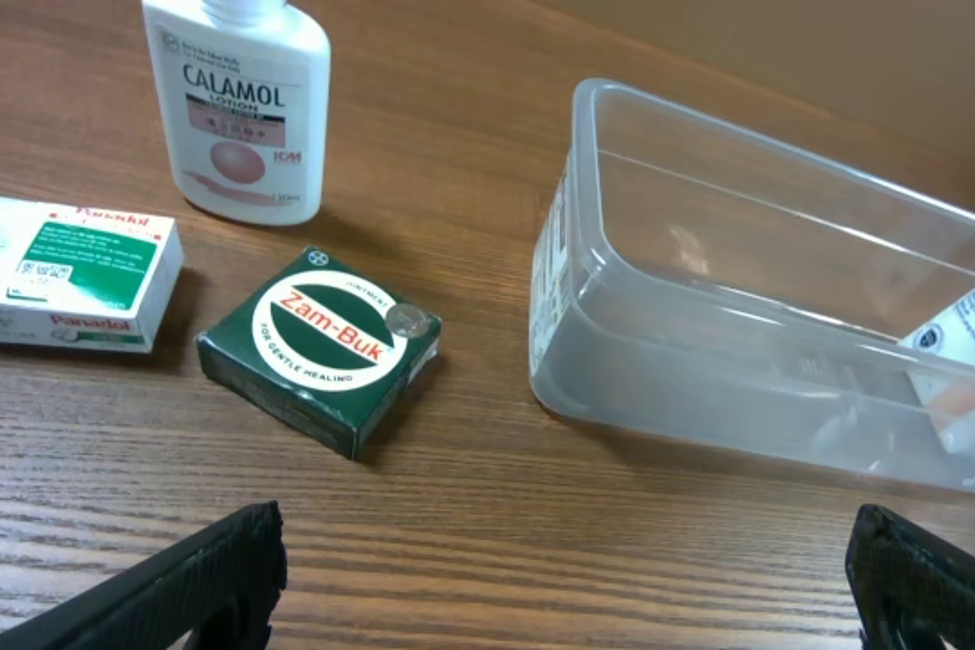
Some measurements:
[request] How much lateral travel brings the tool tip in line with the bottle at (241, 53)? Use centimetres. No need to be exact. Answer in JSON. Count right as positive.
[reply] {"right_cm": -12}
[request] Is 9 centimetres more than the distance from the fingertips to the box at (85, 260)? Answer in JSON.
[reply] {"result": false}
[request] The container at (742, 268) within 50 centimetres of the fingers' ends? Answer in JSON.
[reply] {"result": true}
[request] tcp to the bottle along the approach axis, how far
Use centimetres. No need to be exact. Answer in JSON.
[reply] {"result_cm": 16}
[request] In the wrist-mounted camera's picture, how far above or below the tool's aim does the bottle appear? Use centimetres. No need to be exact. Answer in JSON. Use signs: + is up.
[reply] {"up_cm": 7}
